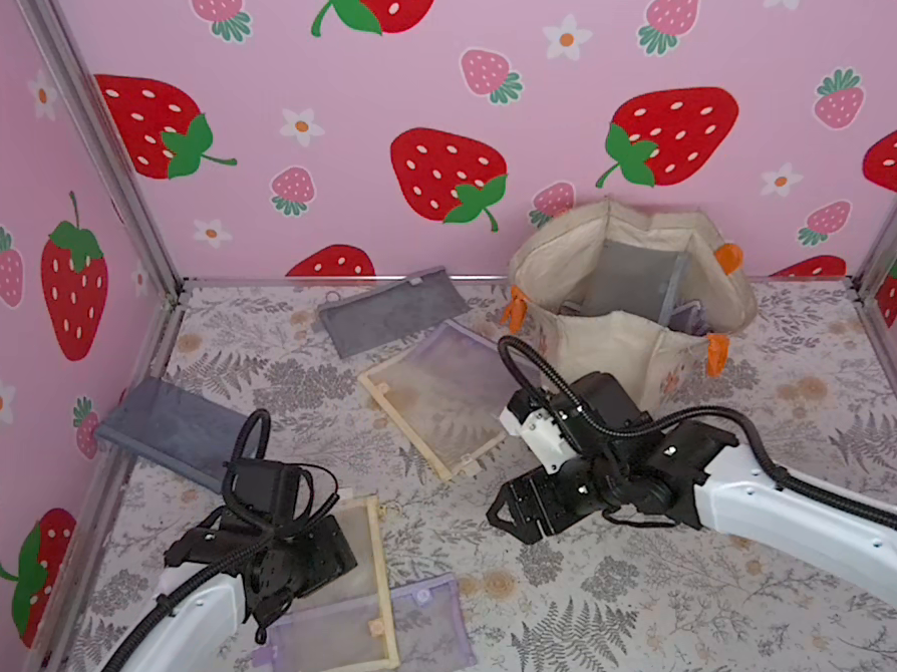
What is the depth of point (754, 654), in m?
0.856
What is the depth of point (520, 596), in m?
0.902
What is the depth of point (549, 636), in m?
0.867
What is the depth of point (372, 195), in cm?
115.3
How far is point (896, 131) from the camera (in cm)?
106.2
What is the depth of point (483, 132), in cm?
106.0
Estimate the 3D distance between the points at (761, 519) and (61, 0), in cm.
98.6
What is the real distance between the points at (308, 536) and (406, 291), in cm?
53.3
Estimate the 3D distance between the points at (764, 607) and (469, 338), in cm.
55.9
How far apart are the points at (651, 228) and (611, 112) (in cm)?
18.2
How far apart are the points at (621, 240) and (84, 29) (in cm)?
75.9
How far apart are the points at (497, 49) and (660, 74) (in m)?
0.222
